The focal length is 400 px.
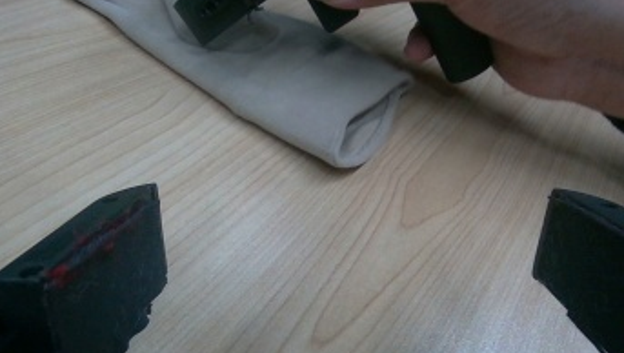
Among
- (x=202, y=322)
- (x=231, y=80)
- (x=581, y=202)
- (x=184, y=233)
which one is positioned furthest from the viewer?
(x=231, y=80)

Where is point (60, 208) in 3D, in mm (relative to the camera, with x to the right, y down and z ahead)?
(-92, 12, 143)

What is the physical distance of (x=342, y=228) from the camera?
15.1 cm

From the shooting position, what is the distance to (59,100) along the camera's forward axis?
0.184 metres

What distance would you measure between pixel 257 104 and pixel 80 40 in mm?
116

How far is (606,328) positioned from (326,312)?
76 millimetres

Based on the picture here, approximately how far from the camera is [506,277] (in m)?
0.143

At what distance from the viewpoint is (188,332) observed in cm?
11.7

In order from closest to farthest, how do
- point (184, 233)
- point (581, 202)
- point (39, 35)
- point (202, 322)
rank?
1. point (581, 202)
2. point (202, 322)
3. point (184, 233)
4. point (39, 35)

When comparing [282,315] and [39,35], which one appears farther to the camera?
[39,35]

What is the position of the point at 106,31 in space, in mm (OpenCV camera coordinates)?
(-119, -84, 231)

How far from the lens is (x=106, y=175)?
0.156m

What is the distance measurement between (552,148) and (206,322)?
0.184m

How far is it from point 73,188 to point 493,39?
19.1cm

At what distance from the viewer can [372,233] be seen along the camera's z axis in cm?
15.1

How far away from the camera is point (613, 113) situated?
0.172 metres

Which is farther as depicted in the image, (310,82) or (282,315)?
(310,82)

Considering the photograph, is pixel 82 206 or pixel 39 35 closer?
pixel 82 206

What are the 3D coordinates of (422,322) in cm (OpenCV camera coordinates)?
(3.6, 4.8, 12.8)

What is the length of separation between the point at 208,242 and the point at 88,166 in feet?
0.205

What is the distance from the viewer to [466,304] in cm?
13.4

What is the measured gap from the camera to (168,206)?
149 mm

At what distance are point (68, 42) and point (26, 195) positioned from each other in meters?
0.114
